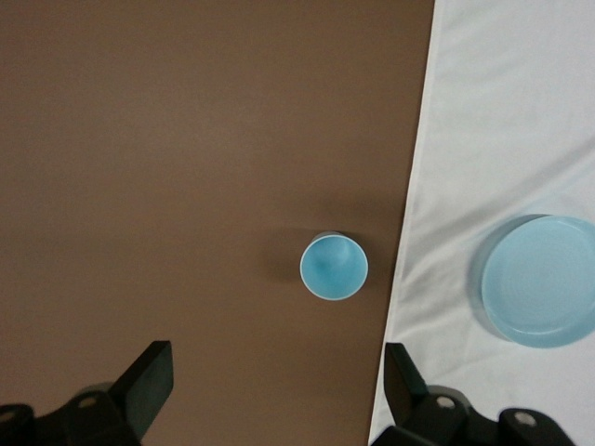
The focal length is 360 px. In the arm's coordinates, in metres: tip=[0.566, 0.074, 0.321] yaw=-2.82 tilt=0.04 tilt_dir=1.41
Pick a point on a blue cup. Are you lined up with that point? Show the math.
Blue cup: pixel (333, 265)
Spot straight below the gripper: (298, 241)
Offset right in the image ~ 0.047 m
Offset up in the image ~ -0.030 m
Image right, in the arm's axes = (cos(yaw), sin(yaw)) = (cos(-2.82), sin(-2.82)) = (-0.949, -0.316)
Image up, in the arm's axes = (-sin(yaw), cos(yaw)) = (0.316, -0.949)
Move = offset right * image right + offset up * image up = 0.047 * (-0.949, -0.316) + (-0.030) * (0.316, -0.949) = (-0.054, 0.014) m
New position = tip + move = (0.566, 0.074) + (-0.054, 0.014) = (0.512, 0.088) m
Distance to move = sqrt((-0.054)**2 + 0.014**2) = 0.056 m
Lined up (within 0.02 m)? 0.056 >= 0.02, so no
